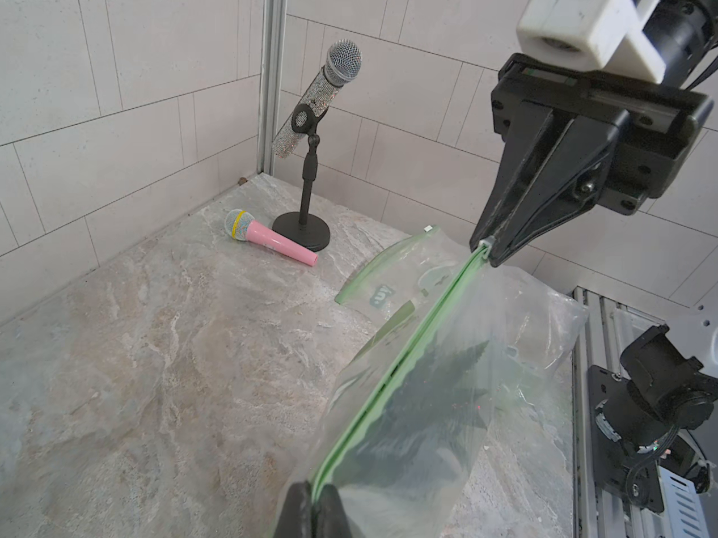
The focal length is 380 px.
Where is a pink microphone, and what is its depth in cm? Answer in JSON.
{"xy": [244, 228], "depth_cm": 66.9}
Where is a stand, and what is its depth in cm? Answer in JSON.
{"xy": [304, 228], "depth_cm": 72.3}
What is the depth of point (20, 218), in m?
0.483
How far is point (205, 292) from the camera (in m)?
0.583
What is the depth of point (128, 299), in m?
0.550
